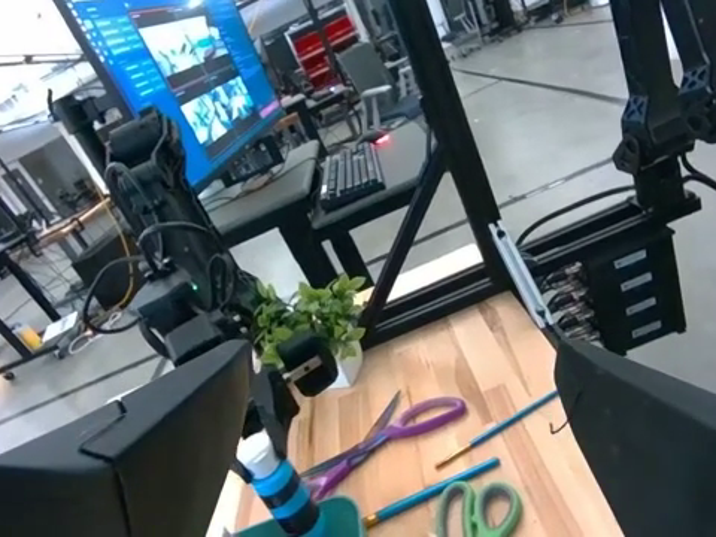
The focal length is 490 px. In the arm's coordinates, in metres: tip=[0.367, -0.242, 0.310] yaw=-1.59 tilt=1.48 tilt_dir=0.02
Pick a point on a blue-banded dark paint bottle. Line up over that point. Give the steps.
Blue-banded dark paint bottle: at (279, 487)
Going straight down, the gripper lands: below the picture
Offset right in the picture ≈ -0.164 m
Offset up in the picture ≈ 0.174 m
Picture right, in the arm's axes = (cos(yaw), sin(yaw)) = (cos(-1.59), sin(-1.59)) = (-0.019, -1.000)
Picture up, in the arm's axes = (-sin(yaw), cos(yaw)) = (1.000, -0.019)
Move = offset right * picture right + offset up * picture up = -0.164 * (-0.019, -1.000) + 0.174 * (1.000, -0.019) = (0.177, 0.161) m
New position = tip + move = (0.367, -0.242) + (0.177, 0.161) = (0.544, -0.081) m
Length of the move = sqrt(0.177^2 + 0.161^2) = 0.239 m
Lined up already (within 0.02 m)? 0.239 >= 0.02, so no
